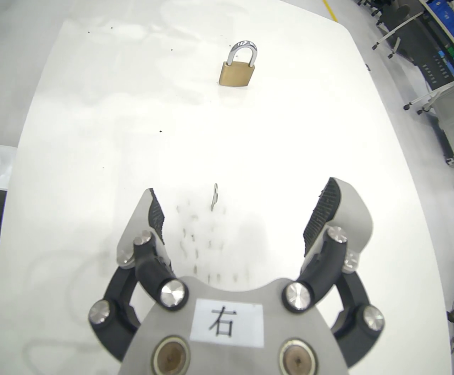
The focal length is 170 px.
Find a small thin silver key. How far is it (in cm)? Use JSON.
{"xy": [214, 197], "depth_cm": 19.1}
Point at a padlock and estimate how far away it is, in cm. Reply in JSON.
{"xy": [237, 69], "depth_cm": 22.6}
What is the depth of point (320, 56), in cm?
34.5
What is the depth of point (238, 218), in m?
0.19
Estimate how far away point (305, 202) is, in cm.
22.2
